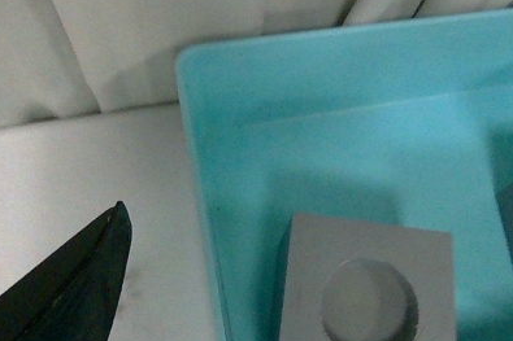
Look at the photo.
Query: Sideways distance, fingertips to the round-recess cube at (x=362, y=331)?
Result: 32 millimetres right.
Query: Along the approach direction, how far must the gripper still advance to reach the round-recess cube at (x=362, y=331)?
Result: 92 millimetres.
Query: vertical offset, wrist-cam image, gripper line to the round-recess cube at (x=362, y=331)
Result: 163 millimetres down.
